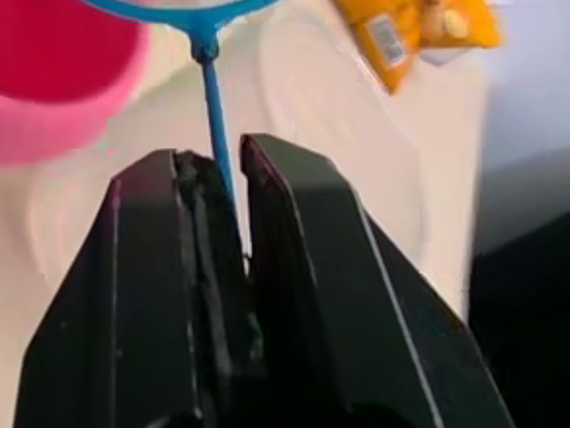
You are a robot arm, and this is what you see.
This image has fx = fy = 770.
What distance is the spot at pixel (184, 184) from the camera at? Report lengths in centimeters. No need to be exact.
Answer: 8 centimeters
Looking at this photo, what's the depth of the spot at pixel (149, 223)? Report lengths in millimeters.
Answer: 72 millimeters
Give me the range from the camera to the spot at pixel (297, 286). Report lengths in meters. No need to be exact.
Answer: 0.07 meters
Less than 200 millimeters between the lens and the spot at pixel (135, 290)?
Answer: Yes
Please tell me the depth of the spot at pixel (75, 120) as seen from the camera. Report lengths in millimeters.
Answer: 188 millimeters
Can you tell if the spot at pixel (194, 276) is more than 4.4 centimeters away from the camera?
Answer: Yes
